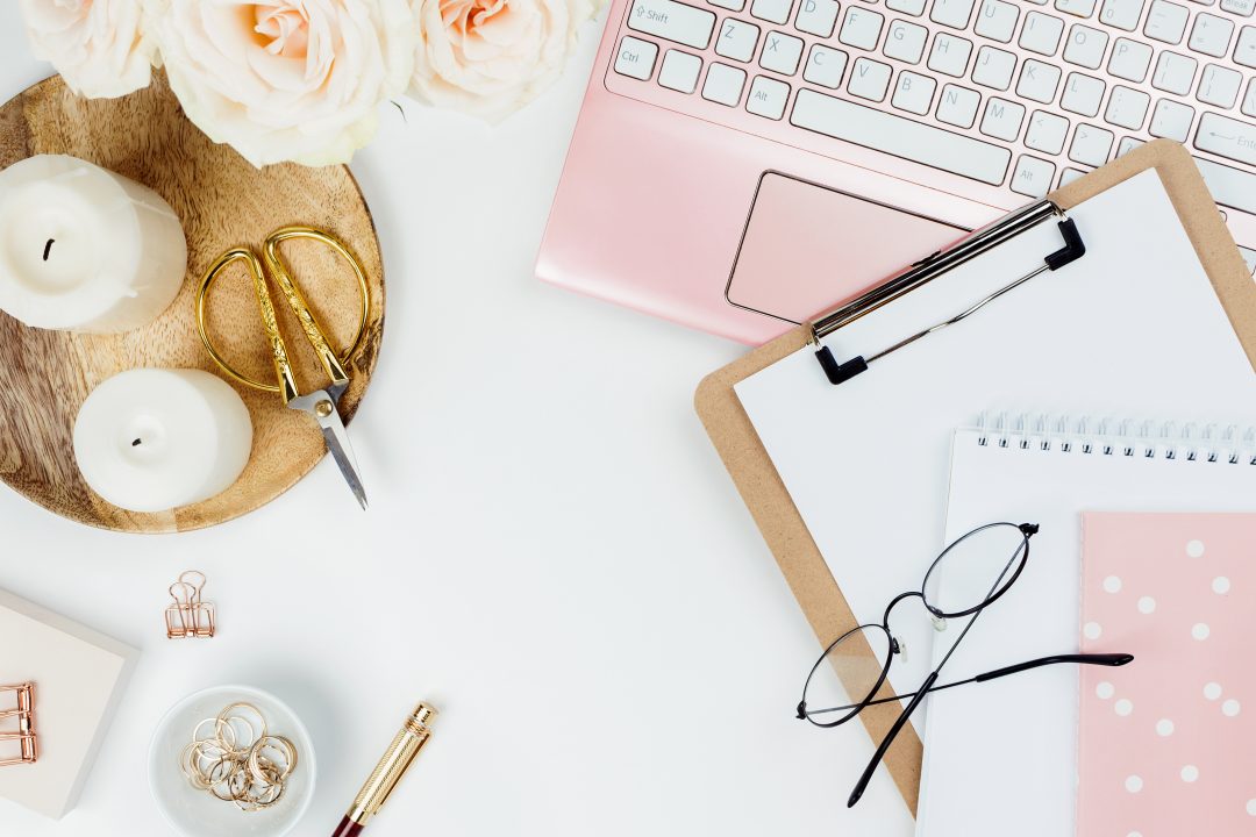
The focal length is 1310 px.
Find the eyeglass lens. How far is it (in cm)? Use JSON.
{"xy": [975, 570], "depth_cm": 53.3}
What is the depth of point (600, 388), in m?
0.566
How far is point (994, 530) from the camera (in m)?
0.533
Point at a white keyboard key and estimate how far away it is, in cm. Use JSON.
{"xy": [900, 137], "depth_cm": 53.3}
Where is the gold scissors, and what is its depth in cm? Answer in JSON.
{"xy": [314, 336], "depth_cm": 53.0}
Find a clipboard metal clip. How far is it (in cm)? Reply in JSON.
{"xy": [937, 270], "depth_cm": 52.9}
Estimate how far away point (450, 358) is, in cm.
56.6
